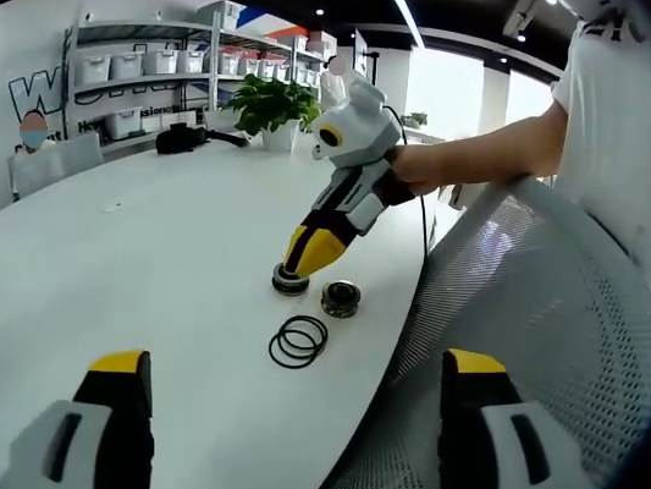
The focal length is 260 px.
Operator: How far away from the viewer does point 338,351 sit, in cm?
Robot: Depth: 23cm.
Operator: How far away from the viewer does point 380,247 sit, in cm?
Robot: Depth: 39cm.
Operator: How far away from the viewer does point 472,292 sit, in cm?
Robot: Depth: 25cm.
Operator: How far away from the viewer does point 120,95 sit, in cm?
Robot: Depth: 164cm.
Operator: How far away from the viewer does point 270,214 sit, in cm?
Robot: Depth: 45cm.
